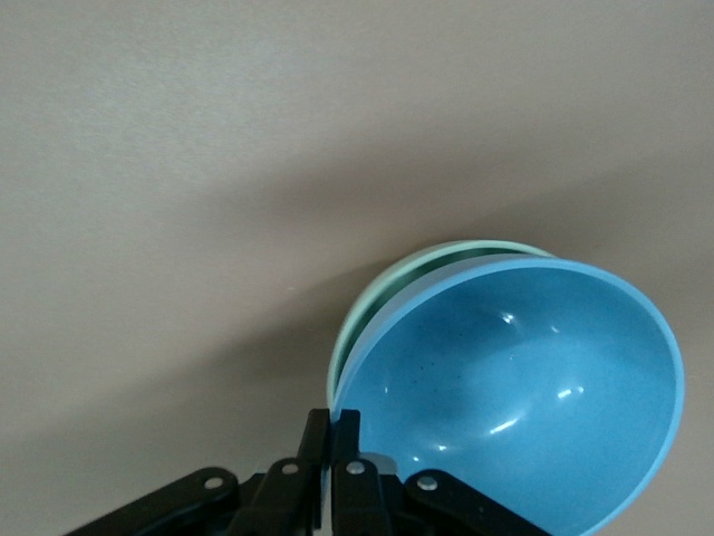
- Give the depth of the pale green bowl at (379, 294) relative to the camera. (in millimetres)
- About 198 millimetres from the camera.
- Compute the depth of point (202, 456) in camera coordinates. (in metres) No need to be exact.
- Around 0.25 metres.
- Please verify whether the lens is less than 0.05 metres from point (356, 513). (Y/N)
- N.
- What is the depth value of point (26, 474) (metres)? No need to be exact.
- Roughly 0.24 metres from the viewpoint.
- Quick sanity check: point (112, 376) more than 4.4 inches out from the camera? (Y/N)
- Y.
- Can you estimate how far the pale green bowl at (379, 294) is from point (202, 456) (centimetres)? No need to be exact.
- About 15 centimetres, straight-line.
